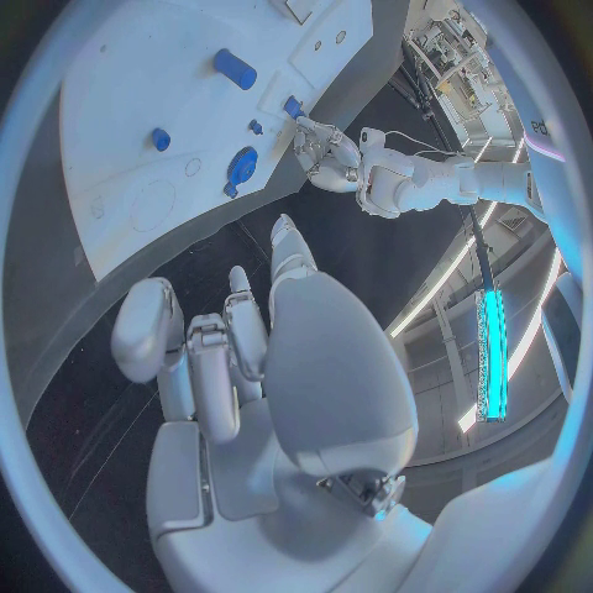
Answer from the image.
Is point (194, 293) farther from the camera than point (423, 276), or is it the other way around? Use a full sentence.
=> Seen from the camera, of point (194, 293) and point (423, 276) the further one is point (423, 276).
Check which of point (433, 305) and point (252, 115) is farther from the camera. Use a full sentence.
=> Seen from the camera, of point (433, 305) and point (252, 115) the further one is point (433, 305).
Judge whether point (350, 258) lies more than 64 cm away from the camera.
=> yes
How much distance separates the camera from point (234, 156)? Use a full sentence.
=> The estimated depth of point (234, 156) from the camera is 21.6 cm.
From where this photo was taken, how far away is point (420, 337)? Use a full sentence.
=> Point (420, 337) has a depth from the camera of 210.7 cm.
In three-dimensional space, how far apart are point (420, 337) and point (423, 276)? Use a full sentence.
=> Point (420, 337) and point (423, 276) are 163.7 cm apart.
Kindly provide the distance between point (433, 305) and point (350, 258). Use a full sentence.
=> The 3D distance between point (433, 305) and point (350, 258) comes to 204.5 cm.
